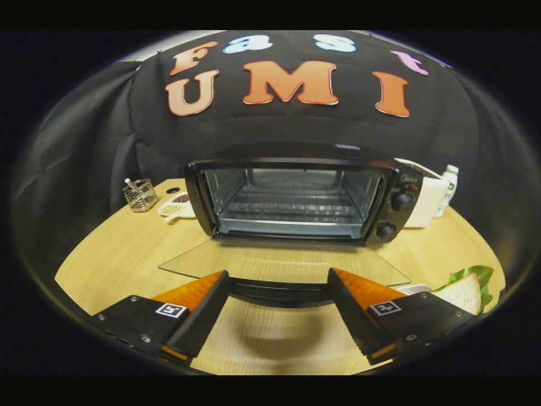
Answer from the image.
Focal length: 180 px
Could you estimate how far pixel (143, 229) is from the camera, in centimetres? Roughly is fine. Approx. 44 centimetres.
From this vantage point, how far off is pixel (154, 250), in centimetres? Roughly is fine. Approx. 36 centimetres.
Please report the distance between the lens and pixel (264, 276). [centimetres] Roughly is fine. Approx. 30 centimetres.
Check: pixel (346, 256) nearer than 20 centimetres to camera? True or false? False.
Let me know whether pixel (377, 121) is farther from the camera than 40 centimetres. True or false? True.
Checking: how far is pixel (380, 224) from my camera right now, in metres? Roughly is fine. Approx. 0.28 metres.
